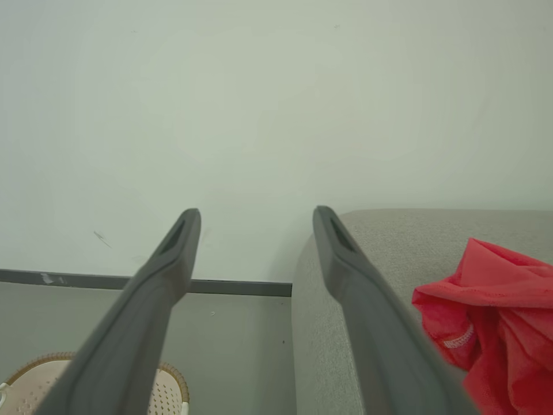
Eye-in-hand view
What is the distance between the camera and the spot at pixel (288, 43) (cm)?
42.4 centimeters
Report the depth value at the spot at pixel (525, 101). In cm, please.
46.9 centimeters
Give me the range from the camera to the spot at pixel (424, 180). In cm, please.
54.6 centimeters
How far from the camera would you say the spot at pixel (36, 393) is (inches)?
15.5 inches
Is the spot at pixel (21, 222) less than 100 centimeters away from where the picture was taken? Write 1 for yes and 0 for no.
1
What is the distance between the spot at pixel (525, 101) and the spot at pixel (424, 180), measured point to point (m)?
0.179 meters
